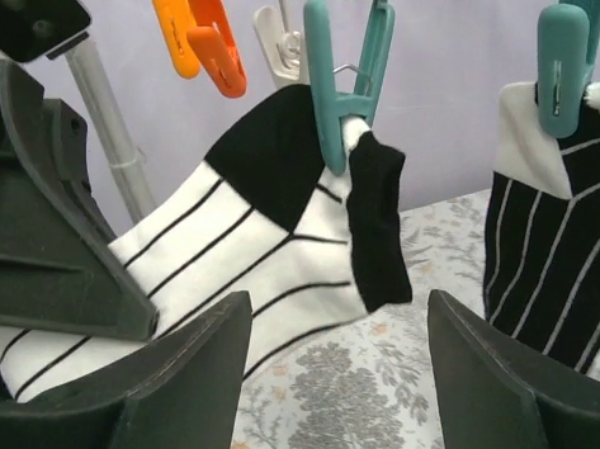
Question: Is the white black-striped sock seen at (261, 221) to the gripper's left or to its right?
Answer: left

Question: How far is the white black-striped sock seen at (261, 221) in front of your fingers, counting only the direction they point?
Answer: 3.9 cm

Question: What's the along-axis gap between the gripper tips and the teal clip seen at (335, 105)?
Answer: 5.3 cm

